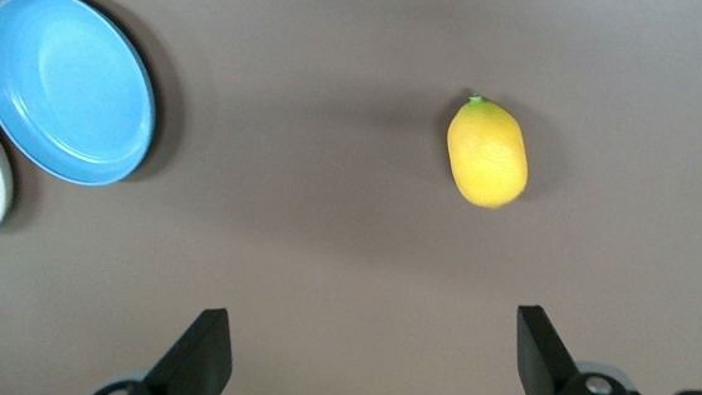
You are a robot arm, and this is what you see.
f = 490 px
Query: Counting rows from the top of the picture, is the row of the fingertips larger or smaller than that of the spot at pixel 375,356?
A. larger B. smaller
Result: B. smaller
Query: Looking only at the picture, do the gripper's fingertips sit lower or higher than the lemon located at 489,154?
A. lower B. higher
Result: A. lower
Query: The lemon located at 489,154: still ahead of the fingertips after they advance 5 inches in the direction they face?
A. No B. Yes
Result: B. Yes
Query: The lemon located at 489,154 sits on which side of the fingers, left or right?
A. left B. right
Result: B. right
